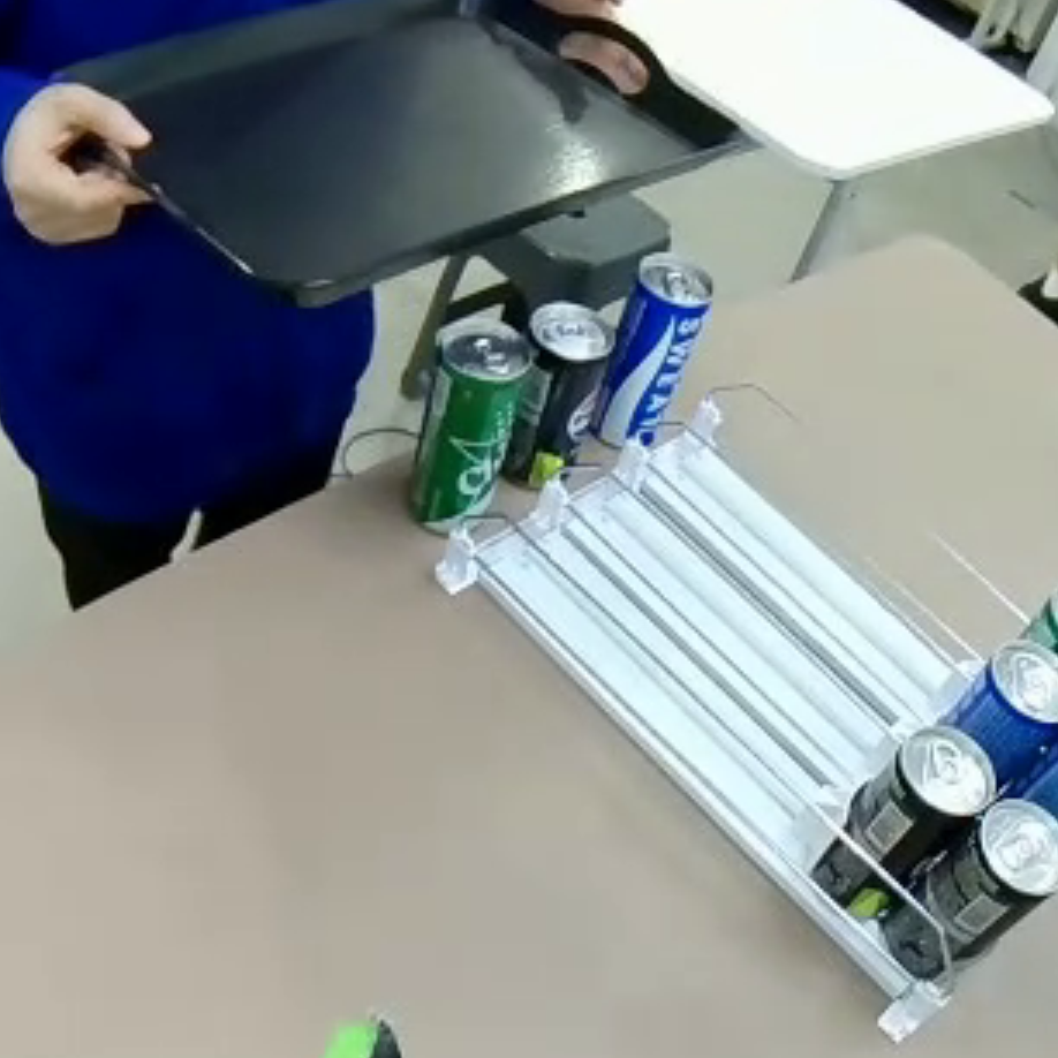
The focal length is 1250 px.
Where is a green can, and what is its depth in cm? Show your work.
Location: (485, 357)
Opposite edges: (426, 418), (511, 433)
Apparent size = √((511 - 426)² + (433 - 418)²) = 86 px
Actual size ≈ 4.9 cm
Depth = focal length · actual size / apparent size = 1250 · 4.9 / 86 = 71.2 cm
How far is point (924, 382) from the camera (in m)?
1.011
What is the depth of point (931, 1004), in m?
0.656
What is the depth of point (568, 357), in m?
0.722
